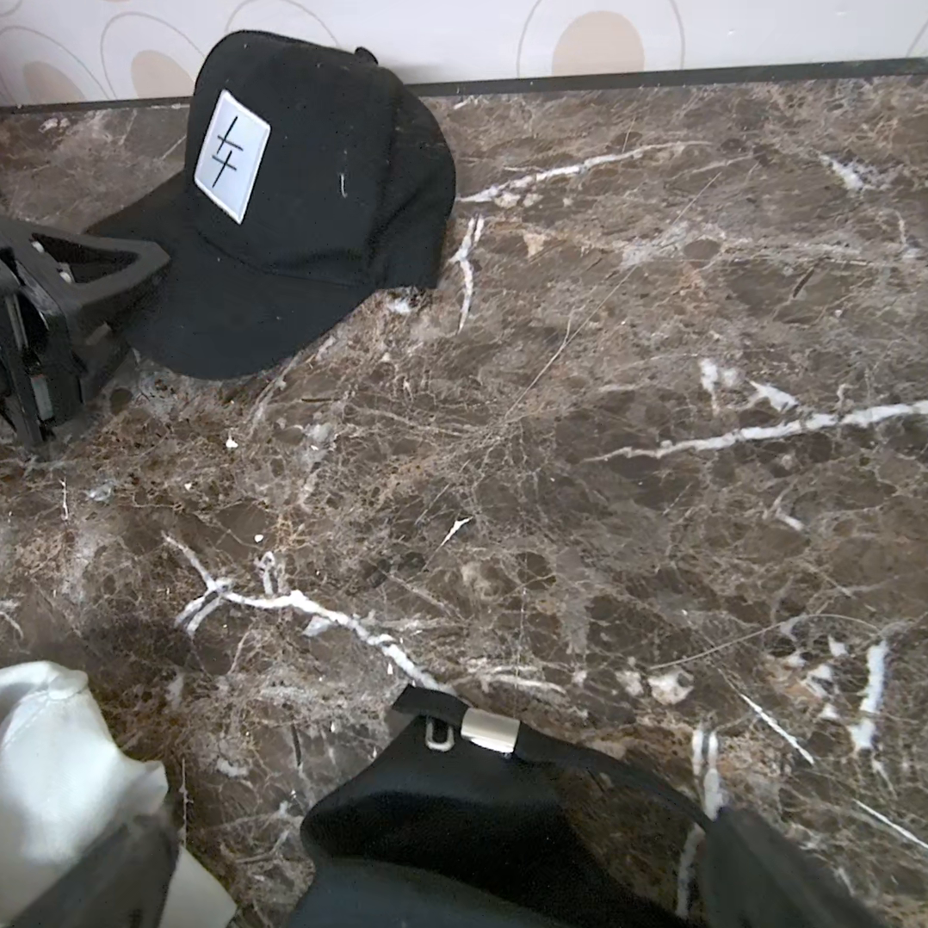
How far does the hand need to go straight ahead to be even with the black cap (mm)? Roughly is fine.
283
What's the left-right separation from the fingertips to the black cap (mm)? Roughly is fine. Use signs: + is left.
+77
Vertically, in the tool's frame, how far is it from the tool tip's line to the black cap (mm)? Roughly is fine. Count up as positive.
+84
